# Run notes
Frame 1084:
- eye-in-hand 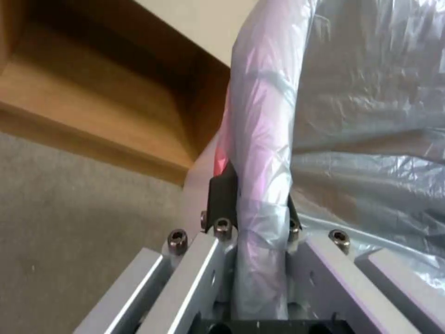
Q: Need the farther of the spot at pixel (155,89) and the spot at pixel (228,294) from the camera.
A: spot at pixel (155,89)
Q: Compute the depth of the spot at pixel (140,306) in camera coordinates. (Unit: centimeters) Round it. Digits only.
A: 8
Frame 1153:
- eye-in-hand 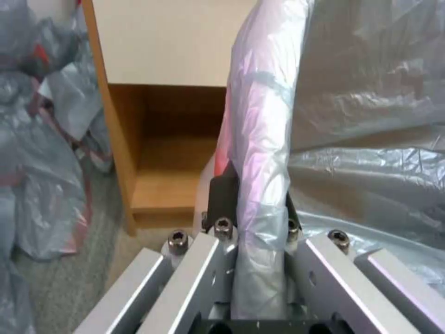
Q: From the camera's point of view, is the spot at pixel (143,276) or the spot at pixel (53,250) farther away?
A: spot at pixel (53,250)
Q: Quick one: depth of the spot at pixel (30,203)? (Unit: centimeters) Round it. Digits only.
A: 47
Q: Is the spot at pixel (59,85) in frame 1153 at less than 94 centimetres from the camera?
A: Yep.
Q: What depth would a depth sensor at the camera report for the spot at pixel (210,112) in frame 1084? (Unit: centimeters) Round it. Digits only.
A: 54
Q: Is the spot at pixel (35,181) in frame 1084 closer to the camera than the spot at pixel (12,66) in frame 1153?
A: Yep.
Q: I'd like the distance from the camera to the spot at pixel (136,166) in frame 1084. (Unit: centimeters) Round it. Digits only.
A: 50
